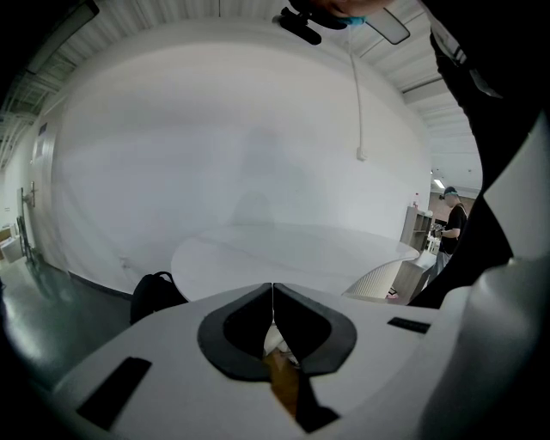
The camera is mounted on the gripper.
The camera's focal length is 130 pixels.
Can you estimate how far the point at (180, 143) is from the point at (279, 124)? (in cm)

56.7 cm

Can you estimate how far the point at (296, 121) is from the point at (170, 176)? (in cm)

79.6 cm

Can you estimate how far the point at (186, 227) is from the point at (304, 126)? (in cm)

92.1 cm

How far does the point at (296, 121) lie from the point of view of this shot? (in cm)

67.0 cm

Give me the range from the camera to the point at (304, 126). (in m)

0.687 m

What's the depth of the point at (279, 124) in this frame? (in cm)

65.4 cm

